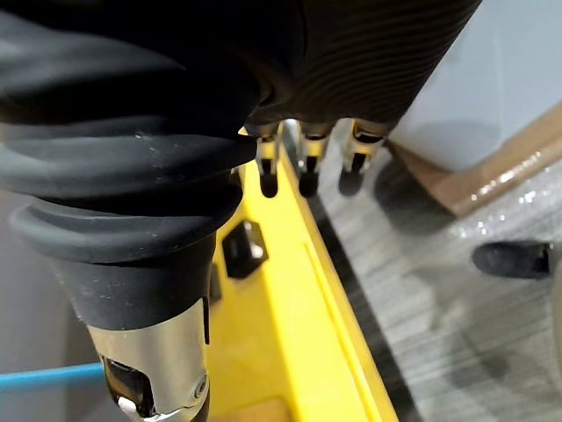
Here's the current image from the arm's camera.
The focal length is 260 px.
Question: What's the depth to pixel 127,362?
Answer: 2.8 inches

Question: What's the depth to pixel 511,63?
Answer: 10.6 inches

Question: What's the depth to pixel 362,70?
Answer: 2.6 inches

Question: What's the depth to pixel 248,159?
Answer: 2.5 inches

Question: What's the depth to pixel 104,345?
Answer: 2.7 inches

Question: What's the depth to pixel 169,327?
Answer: 2.7 inches

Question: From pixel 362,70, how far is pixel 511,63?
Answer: 13.0 inches

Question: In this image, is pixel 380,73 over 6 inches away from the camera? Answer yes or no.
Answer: no

